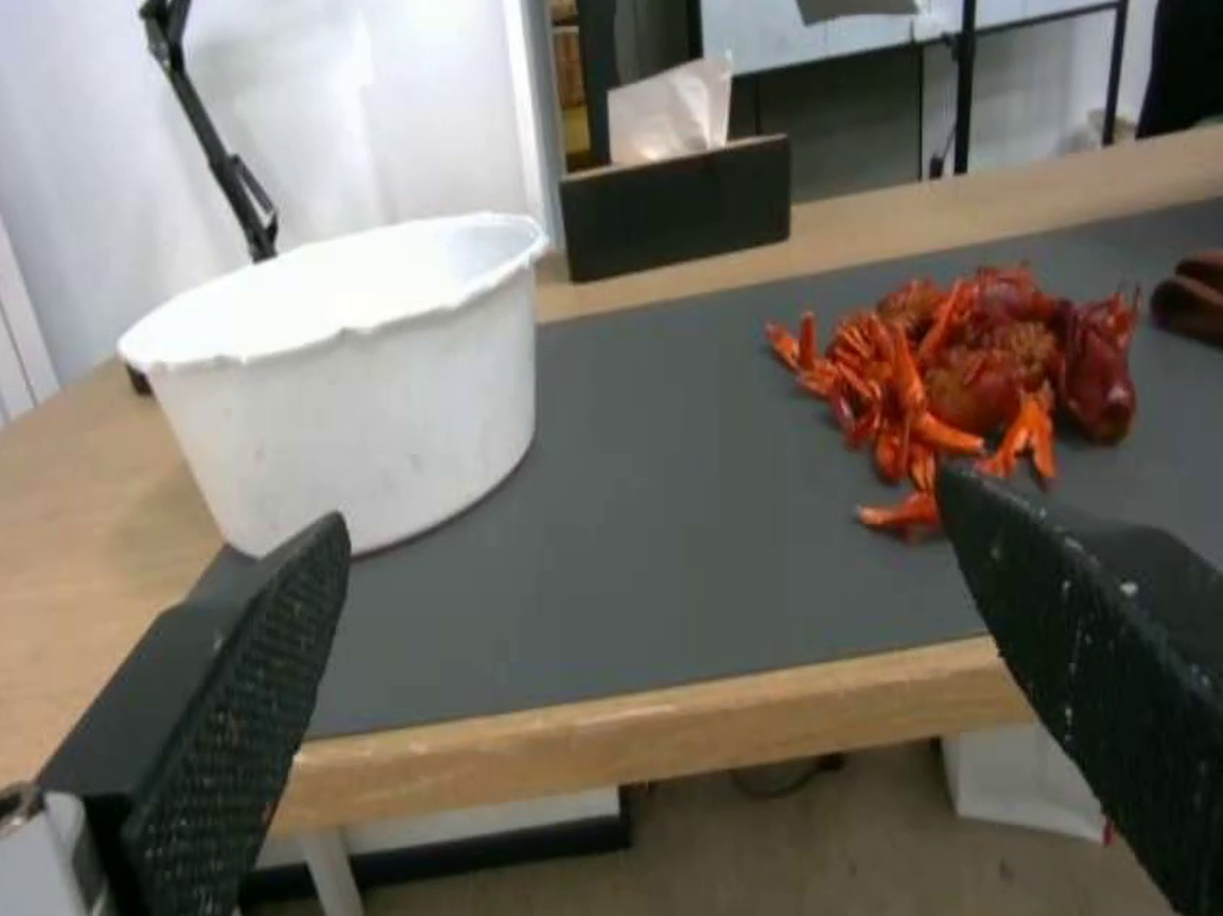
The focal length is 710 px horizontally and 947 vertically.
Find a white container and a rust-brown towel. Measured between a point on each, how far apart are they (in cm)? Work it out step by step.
White container: at (349, 375), depth ≈ 33.6 cm
Rust-brown towel: at (1217, 300), depth ≈ 40.3 cm
Gap across the image ≈ 47.7 cm
Depth gap = 40.3 - 33.6 = 6.7 cm
Straight-line distance = sqrt(gap across the image^2 + depth gap^2) = sqrt(47.7^2 + 6.7^2) = 48.2 cm
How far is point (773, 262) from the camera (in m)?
0.67
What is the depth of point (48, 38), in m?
0.79
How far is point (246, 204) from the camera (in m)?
0.72
